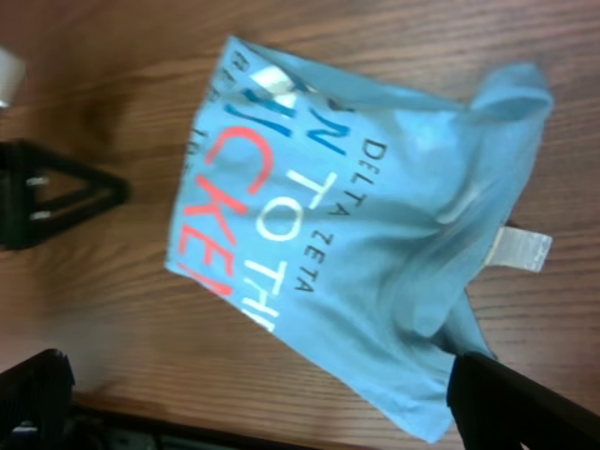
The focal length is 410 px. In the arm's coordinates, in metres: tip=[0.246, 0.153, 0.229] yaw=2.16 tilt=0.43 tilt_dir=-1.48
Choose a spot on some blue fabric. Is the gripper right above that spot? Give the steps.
Blue fabric: pixel (345, 261)
Where the gripper would land: (375, 211)
Offset right in the picture ~ -0.017 m
Offset up in the picture ~ -0.038 m
Picture right, in the arm's axes = (cos(yaw), sin(yaw)) = (cos(2.16), sin(2.16)) = (-0.556, 0.831)
Picture up, in the arm's axes = (-sin(yaw), cos(yaw)) = (-0.831, -0.556)
Move = offset right * picture right + offset up * picture up = -0.017 * (-0.556, 0.831) + (-0.038) * (-0.831, -0.556) = (0.041, 0.007) m
Goal = tip + move = (0.246, 0.153) + (0.041, 0.007) = (0.287, 0.160) m
Length of the move = sqrt(0.041**2 + 0.007**2) = 0.042 m
Lined up (within 0.02 m)? 0.042 >= 0.02, so no
